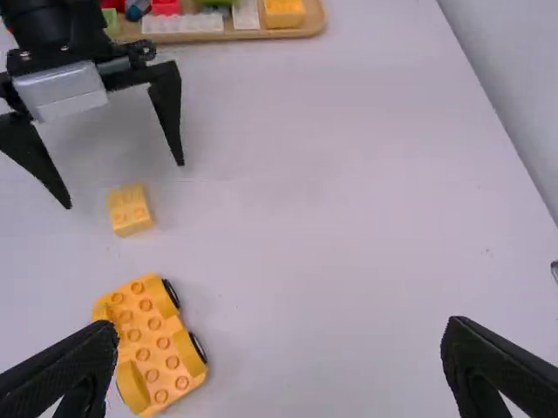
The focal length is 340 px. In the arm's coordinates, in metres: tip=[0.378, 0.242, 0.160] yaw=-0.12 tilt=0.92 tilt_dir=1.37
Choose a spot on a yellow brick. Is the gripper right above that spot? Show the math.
Yellow brick: at (131, 215)
Where the gripper would land: (258, 368)
Gap right in the image ≈ -0.115 m
Gap up in the image ≈ 0.122 m
Image right, in the arm's axes = (cos(yaw), sin(yaw)) = (cos(-0.12), sin(-0.12)) = (0.993, -0.120)
Image up, in the arm's axes = (-sin(yaw), cos(yaw)) = (0.120, 0.993)
Move = gap right × image right + gap up × image up = -0.115 × (0.993, -0.120) + 0.122 × (0.120, 0.993) = (-0.100, 0.135) m
Target = tip + move = (0.378, 0.242) + (-0.100, 0.135) = (0.278, 0.377) m
Distance to move = √((-0.100)² + 0.135²) = 0.168 m
Lined up (within 0.02 m)? 0.168 ≥ 0.02, so no
